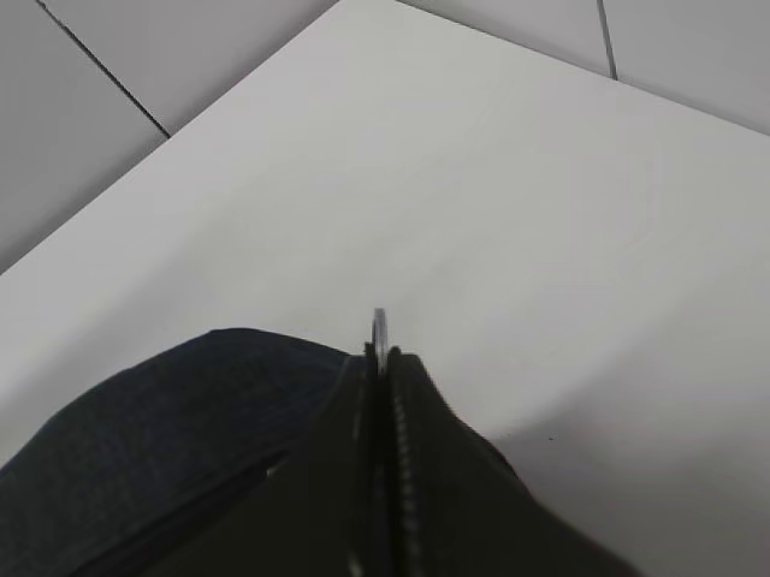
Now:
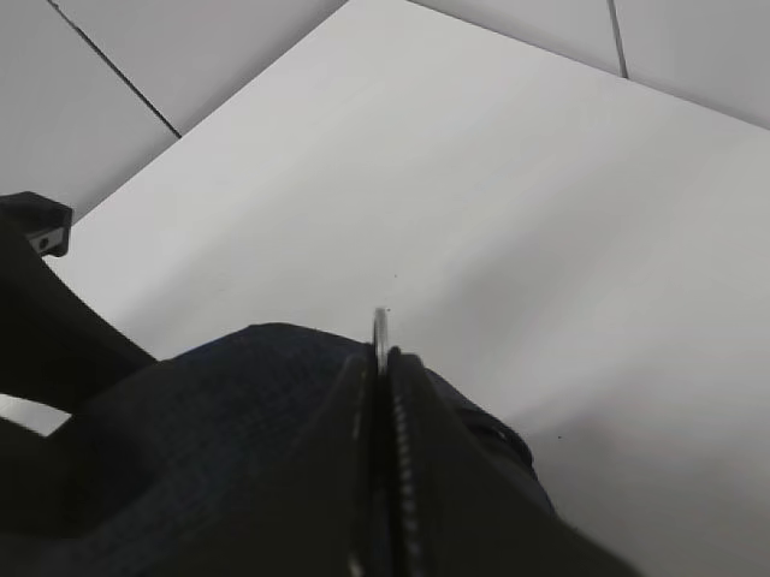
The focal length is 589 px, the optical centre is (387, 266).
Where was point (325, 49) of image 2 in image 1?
[316, 50]
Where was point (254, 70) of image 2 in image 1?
[244, 70]
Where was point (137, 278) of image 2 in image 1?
[126, 280]
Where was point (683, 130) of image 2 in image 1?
[673, 132]
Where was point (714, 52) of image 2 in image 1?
[703, 54]
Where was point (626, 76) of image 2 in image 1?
[615, 77]
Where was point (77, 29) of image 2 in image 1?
[65, 28]
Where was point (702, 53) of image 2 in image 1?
[691, 55]
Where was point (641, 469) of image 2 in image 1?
[630, 472]
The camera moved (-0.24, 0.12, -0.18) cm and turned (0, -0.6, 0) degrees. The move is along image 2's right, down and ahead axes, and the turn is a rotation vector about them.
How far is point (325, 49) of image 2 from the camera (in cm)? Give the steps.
Match in image 1: (316, 50)
Lens distortion: small
With the camera's turn undone = (316, 50) rotated by (0, 0.6, 0) degrees = (322, 50)
Disparity in x = 322 - 325 = -3 px, too small to triangulate
Estimated depth ~ 64.7 cm
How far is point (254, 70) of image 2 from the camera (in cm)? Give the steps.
Match in image 1: (244, 70)
Lens distortion: small
With the camera's turn undone = (244, 70) rotated by (0, 0.6, 0) degrees = (251, 70)
Disparity in x = 251 - 254 = -3 px, too small to triangulate
Estimated depth ~ 67.3 cm
